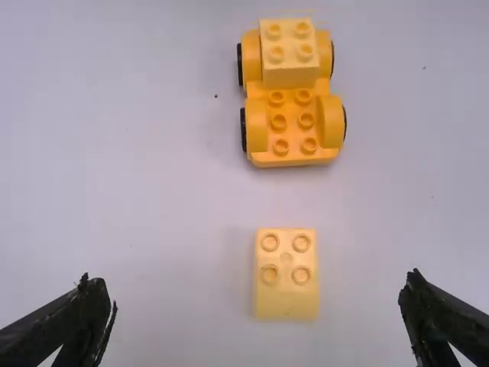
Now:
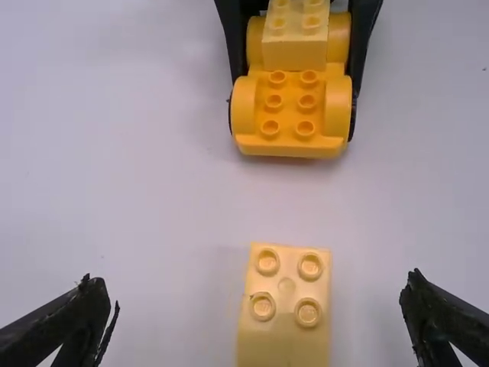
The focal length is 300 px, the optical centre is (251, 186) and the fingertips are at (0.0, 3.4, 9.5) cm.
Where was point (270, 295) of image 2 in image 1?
[274, 266]
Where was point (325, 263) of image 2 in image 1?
[312, 238]
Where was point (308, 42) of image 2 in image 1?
[304, 68]
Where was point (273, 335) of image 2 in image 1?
[278, 294]
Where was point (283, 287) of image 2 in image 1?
[282, 258]
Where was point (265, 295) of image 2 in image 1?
[271, 266]
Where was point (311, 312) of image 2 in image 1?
[304, 275]
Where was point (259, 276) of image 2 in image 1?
[264, 252]
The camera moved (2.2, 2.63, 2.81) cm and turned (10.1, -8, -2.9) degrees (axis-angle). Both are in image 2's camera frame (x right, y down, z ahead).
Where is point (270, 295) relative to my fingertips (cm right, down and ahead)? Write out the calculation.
Same point in image 1: (274, 266)
Lens distortion: small
Without the rotation = (274, 266) rotated by (-10.1, 8, 2.9) degrees = (314, 331)
Parallax in x = 314 − 270 = 44 px
Pixels from centre = 314 − 251 = 63 px
Depth = (focal length × move right − pixels from centre × move ahead) / parallax = (300 × 2.2 − 63 × 2.81) / 44 = (660 − 177.03) / 44 = 482.97 / 44 = 11.0 cm
Right of the camera = (x − centre x) × depth / focal length = (270 − 251) × 11.0 / 300 = 0.7 cm
Down from the camera = (y − centre y) × depth / focal length = (295 − 186) × 11.0 / 300 = 4.0 cm
Offset = (right, down, depth) − fingertips = (0.7, 4.0, 11.0) − (0.0, 3.4, 9.5) = (0.7, 0.6, 1.5) cm
Between the fingers? maybe
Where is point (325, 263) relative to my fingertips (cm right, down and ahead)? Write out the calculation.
Same point in image 1: (312, 238)
Lens distortion: small
Without the rotation = (312, 238) rotated by (-10.1, 8, 2.9) degrees = (357, 303)
Parallax in y = 303 − 263 = 40 px
Pixels from centre = 303 − 186 = 117 px
Depth = (focal length × move down − pixels from centre × move ahead) / parallax = (300 × 2.63 − 117 × 2.81) / 40 = (789 − 328.77) / 40 = 460.23 / 40 = 11.5 cm
Right of the camera = (x − centre x) × depth / focal length = (325 − 251) × 11.5 / 300 = 2.8 cm
Down from the camera = (y − centre y) × depth / focal length = (263 − 186) × 11.5 / 300 = 3.0 cm
Offset = (right, down, depth) − fingertips = (2.8, 3.0, 11.5) − (0.0, 3.4, 9.5) = (2.8, -0.4, 2.0) cm
Between the fingers? no
